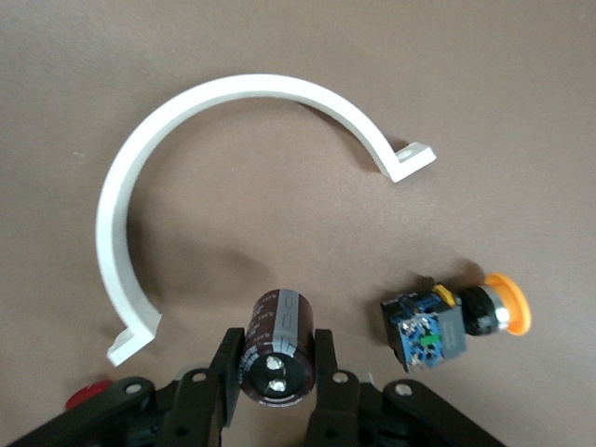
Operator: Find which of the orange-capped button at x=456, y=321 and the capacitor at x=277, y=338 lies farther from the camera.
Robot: the orange-capped button
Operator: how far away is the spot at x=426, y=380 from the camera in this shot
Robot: 9.8 inches
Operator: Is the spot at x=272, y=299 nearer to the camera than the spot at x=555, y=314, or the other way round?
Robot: the spot at x=272, y=299
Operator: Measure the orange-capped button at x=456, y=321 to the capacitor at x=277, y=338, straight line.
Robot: 4.8 inches
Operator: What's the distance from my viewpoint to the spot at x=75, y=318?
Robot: 7.8 inches
